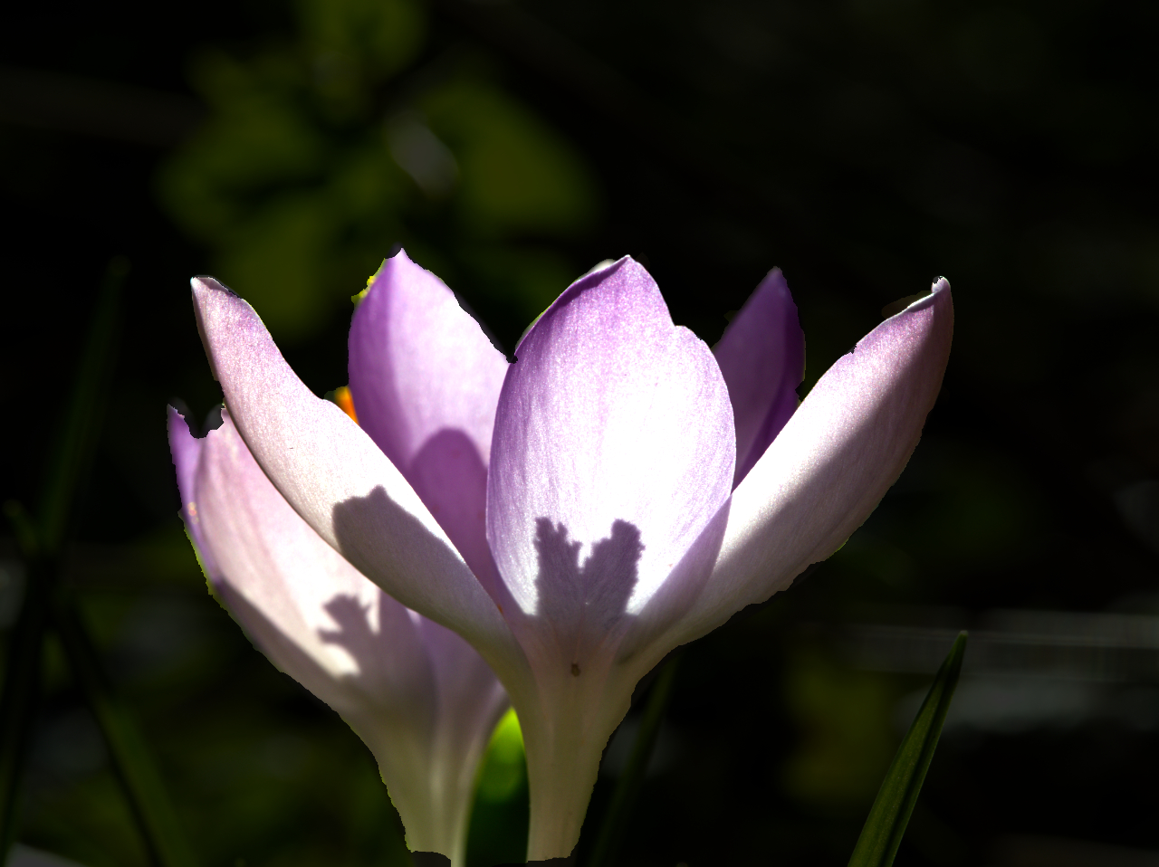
- Checking: how far is the outer petal at 342,477 from the point at 584,309?
- About 20 mm, straight-line.
- From this vantage point, how far off is the outer petal at 342,477?
- About 111 mm.
- How far does the point at 689,557 lie from the point of view of this shot?
- The point at 689,557 sits about 115 mm away.
- Tell me the distance between the point at 349,696 and the point at 689,557.
- Roughly 30 mm.
